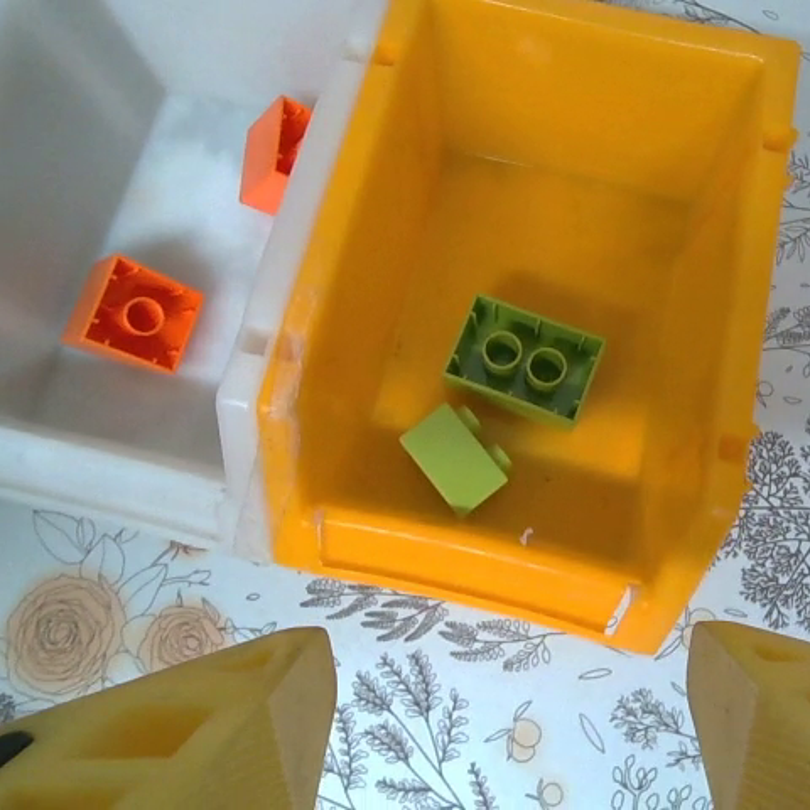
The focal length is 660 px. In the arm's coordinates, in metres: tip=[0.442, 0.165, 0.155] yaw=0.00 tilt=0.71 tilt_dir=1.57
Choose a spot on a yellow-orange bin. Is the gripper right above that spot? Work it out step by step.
Yellow-orange bin: pixel (702, 338)
Going straight down, the gripper lands at: (509, 619)
Offset right in the image ≈ 0.058 m
Offset up in the image ≈ 0.080 m
Image right, in the arm's axes = (cos(yaw), sin(yaw)) = (cos(0.00), sin(0.00)) = (1.000, 0.000)
Image up, in the arm's axes = (-sin(yaw), cos(yaw)) = (0.000, 1.000)
Move = offset right × image right + offset up × image up = 0.058 × (1.000, 0.000) + 0.080 × (0.000, 1.000) = (0.058, 0.080) m
Goal = tip + move = (0.442, 0.165) + (0.058, 0.080) = (0.500, 0.245) m
Distance to move = √(0.058² + 0.080²) = 0.099 m
Lined up (within 0.02 m)? 0.099 ≥ 0.02, so no
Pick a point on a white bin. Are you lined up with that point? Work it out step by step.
White bin: pixel (63, 439)
Going straight down, the gripper lands at: (509, 619)
Offset right in the image ≈ -0.134 m
Offset up in the image ≈ 0.054 m
Image right, in the arm's axes = (cos(yaw), sin(yaw)) = (cos(0.00), sin(0.00)) = (1.000, 0.000)
Image up, in the arm's axes = (-sin(yaw), cos(yaw)) = (0.000, 1.000)
Move = offset right × image right + offset up × image up = -0.134 × (1.000, 0.000) + 0.054 × (0.000, 1.000) = (-0.134, 0.054) m
Goal = tip + move = (0.442, 0.165) + (-0.134, 0.054) = (0.308, 0.219) m
Distance to move = √((-0.134)² + 0.054²) = 0.144 m
Lined up (within 0.02 m)? 0.144 ≥ 0.02, so no
